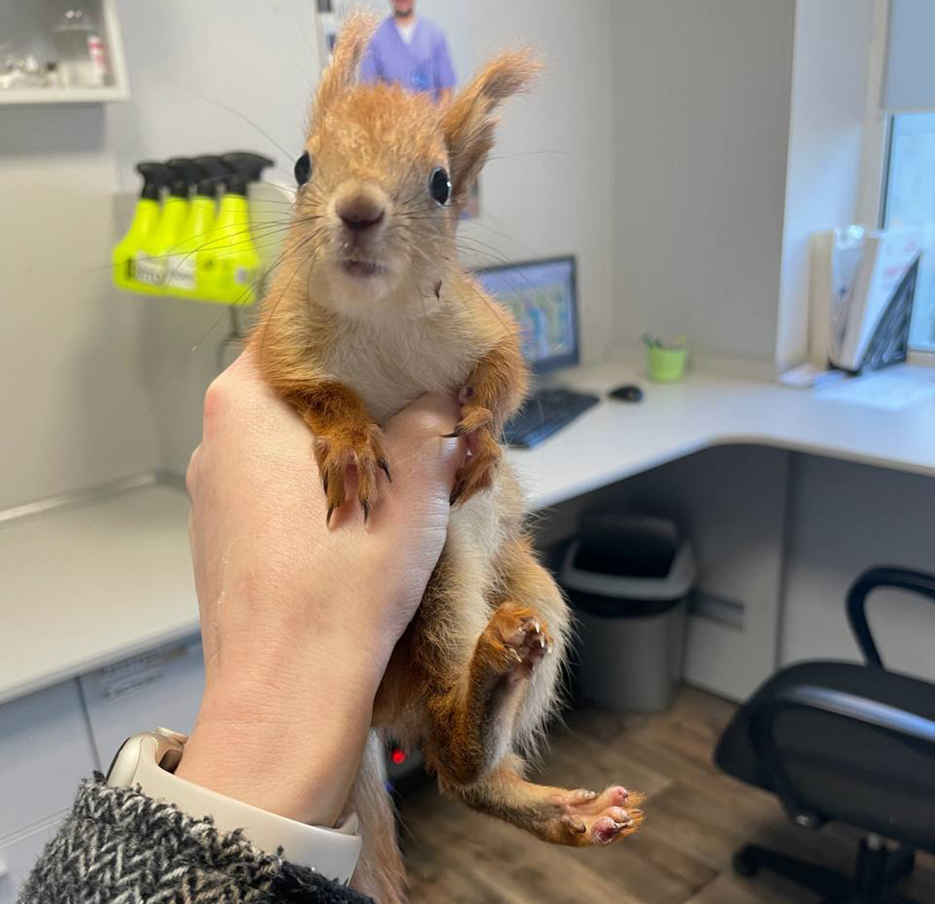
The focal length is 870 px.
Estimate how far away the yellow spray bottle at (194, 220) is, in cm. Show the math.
Edge pixels: (195, 157), (188, 298)
True size ~ 25.6 cm
Apparent size = sqrt((195 - 188)**2 + (298 - 157)**2) = 141 px
Depth = focal length * true size / apparent size = 870 * 25.6 / 141 = 158.0 cm
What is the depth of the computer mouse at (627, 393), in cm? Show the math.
Edge pixels: (607, 393), (643, 394)
True size ~ 10.4 cm
Apparent size = sqrt((643 - 607)**2 + (394 - 393)**2) = 36 px
Depth = focal length * true size / apparent size = 870 * 10.4 / 36 = 251.3 cm
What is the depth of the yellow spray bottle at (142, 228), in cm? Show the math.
Edge pixels: (142, 162), (134, 292)
True size ~ 25.2 cm
Apparent size = sqrt((142 - 134)**2 + (292 - 162)**2) = 130 px
Depth = focal length * true size / apparent size = 870 * 25.2 / 130 = 168.6 cm
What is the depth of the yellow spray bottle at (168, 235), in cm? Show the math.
Edge pixels: (180, 161), (154, 294)
True size ~ 25.6 cm
Apparent size = sqrt((180 - 154)**2 + (294 - 161)**2) = 136 px
Depth = focal length * true size / apparent size = 870 * 25.6 / 136 = 163.8 cm
